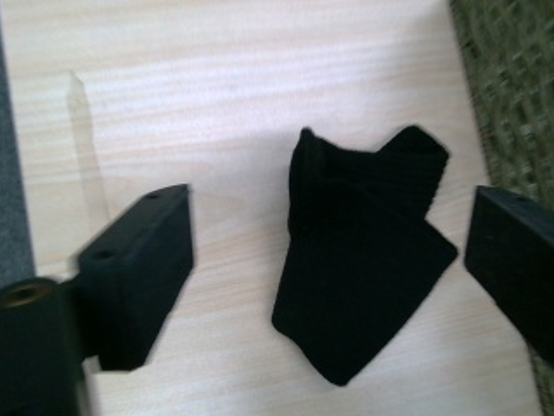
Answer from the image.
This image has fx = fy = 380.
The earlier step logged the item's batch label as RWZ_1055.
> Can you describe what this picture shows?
A folded black fabric item that looks like a sock lies on a pale wood-grain surface between two dark gripper fingers, with a woven greenish-brown texture along the right edge.
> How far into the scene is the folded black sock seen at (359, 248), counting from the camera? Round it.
18 centimeters.
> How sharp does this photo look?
Slightly blurry and grainy
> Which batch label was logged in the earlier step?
The batch label logged was RWZ_1055.
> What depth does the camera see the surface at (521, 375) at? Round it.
18 centimeters.
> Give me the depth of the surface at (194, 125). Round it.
19 centimeters.
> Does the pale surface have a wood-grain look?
Yes, the pale surface has a visible wood-grain pattern.
